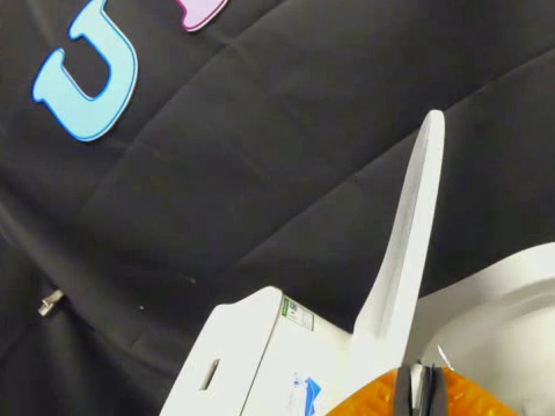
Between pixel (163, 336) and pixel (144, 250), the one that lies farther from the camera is pixel (163, 336).
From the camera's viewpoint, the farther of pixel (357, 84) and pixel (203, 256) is pixel (203, 256).
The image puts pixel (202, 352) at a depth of 0.578 meters.
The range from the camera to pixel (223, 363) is 0.508 meters.
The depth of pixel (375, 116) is 0.650 meters.
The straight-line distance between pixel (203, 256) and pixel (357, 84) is 0.541 meters.
